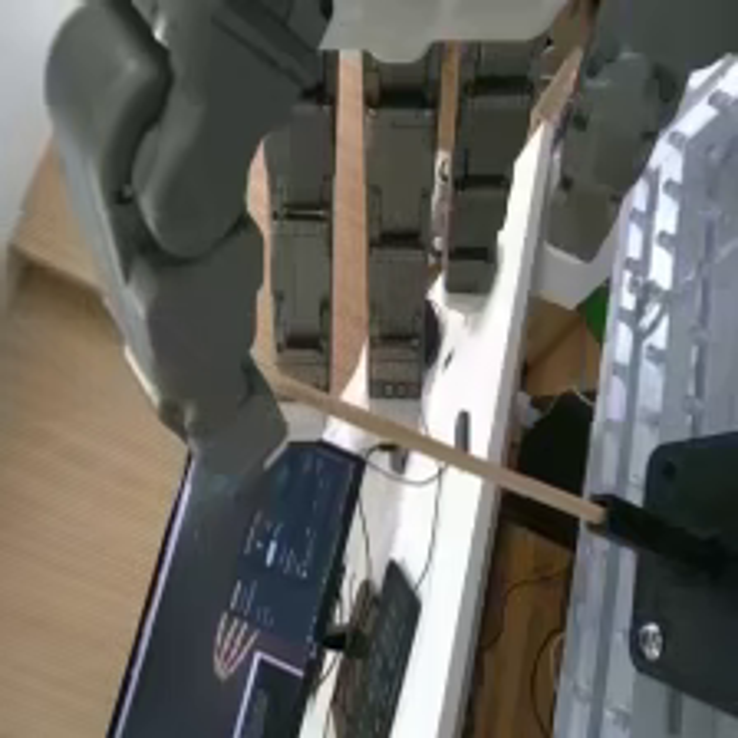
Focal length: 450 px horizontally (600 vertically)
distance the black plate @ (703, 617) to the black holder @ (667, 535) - 2.4 cm.
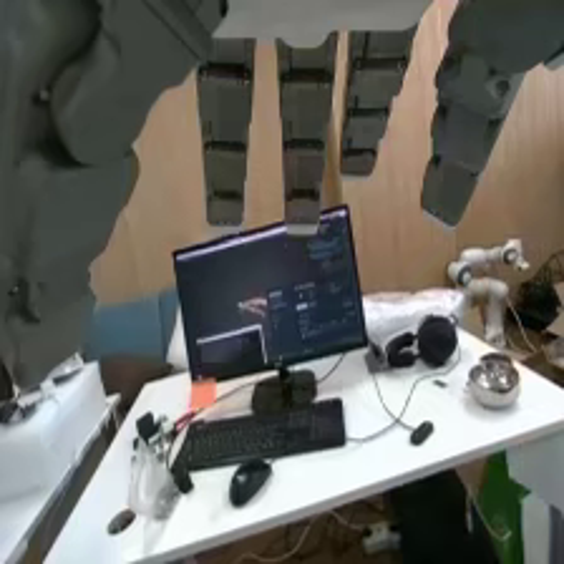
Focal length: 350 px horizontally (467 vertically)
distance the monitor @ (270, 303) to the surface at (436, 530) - 63.5 cm.
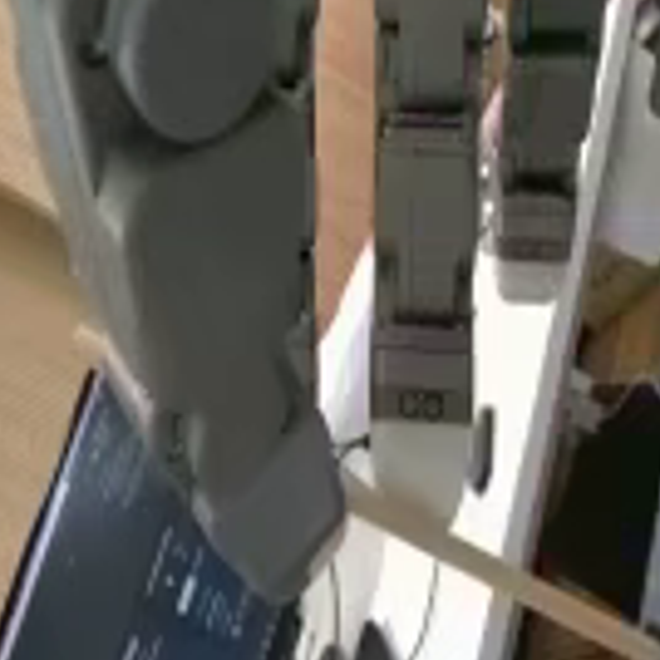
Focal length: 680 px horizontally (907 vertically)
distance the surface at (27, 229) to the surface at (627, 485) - 229.7 cm.
